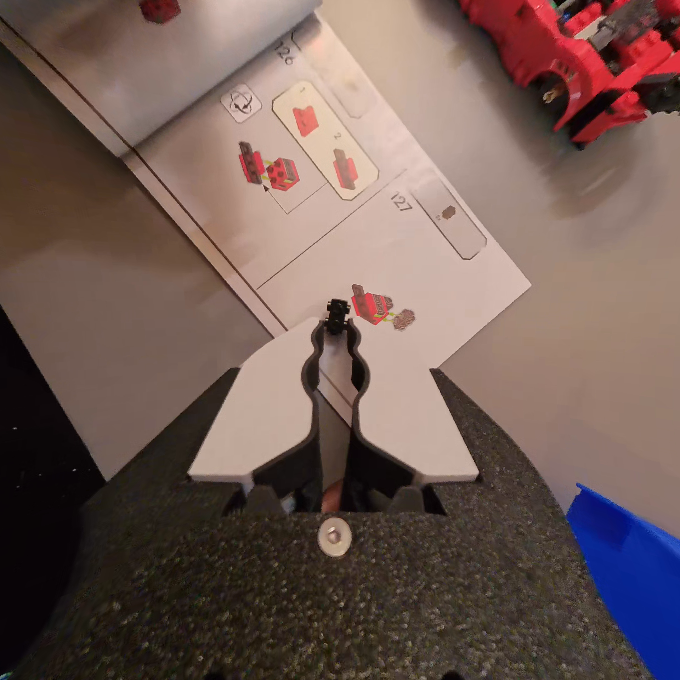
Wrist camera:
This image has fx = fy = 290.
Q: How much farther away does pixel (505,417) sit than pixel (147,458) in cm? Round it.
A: Close to 9 centimetres.
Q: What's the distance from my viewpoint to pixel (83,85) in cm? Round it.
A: Pixel (83,85) sits about 12 centimetres away.
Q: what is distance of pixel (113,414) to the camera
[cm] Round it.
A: Depth: 14 centimetres.
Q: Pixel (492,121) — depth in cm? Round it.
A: 16 centimetres or so.
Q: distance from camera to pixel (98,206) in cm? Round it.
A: About 14 centimetres from the camera.
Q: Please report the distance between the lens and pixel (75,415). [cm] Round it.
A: Its depth is about 14 centimetres.
